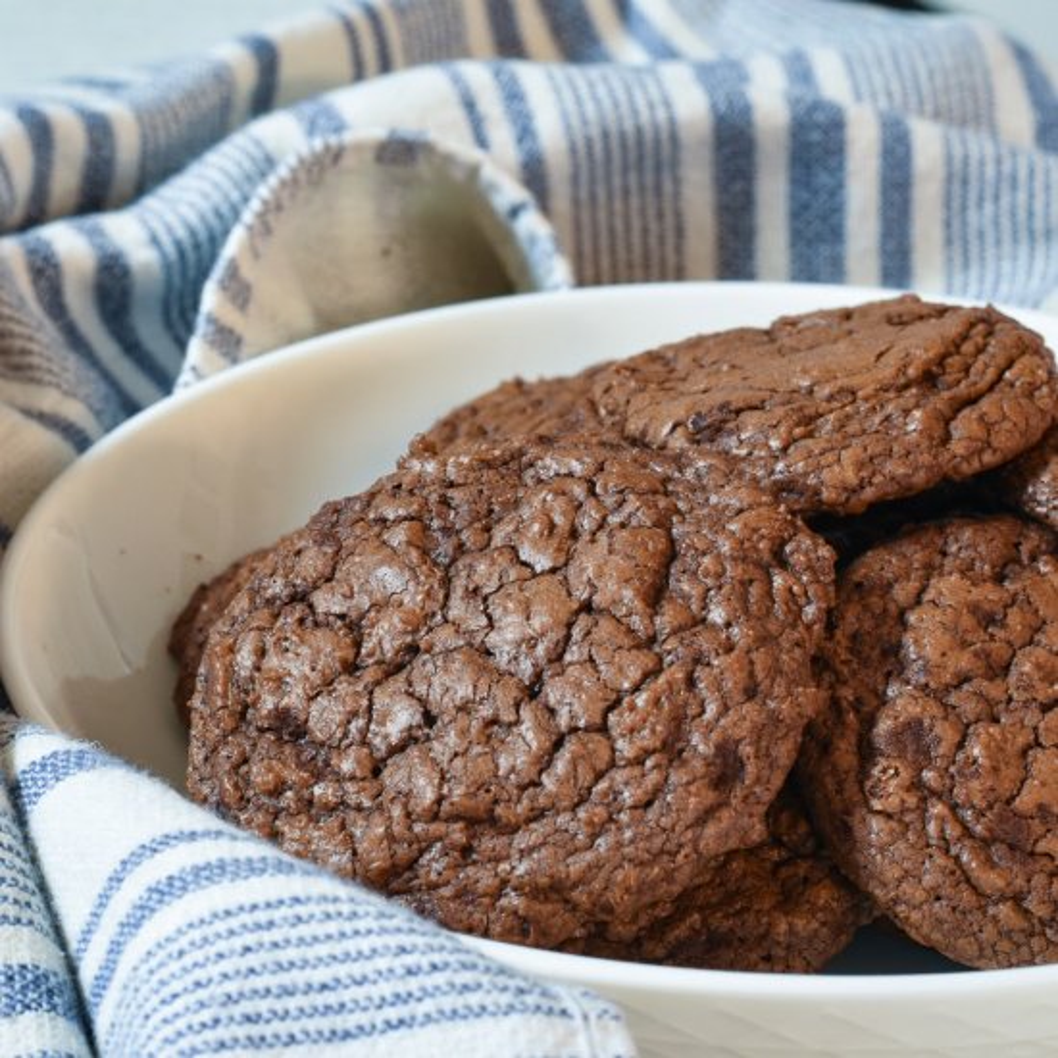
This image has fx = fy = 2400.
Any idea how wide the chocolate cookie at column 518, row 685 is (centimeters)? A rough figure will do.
8 centimeters.
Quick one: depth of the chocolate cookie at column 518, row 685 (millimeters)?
286 millimeters.
